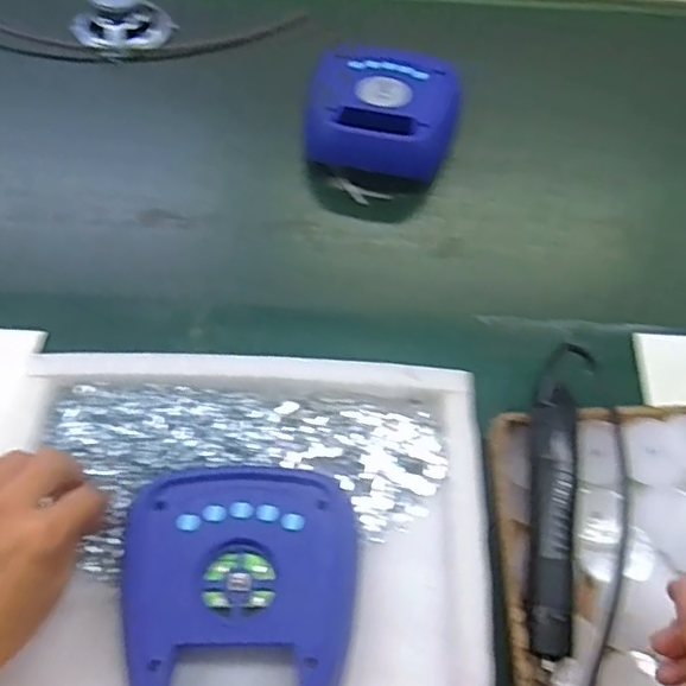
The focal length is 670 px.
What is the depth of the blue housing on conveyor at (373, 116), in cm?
70.1
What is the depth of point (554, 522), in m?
0.468
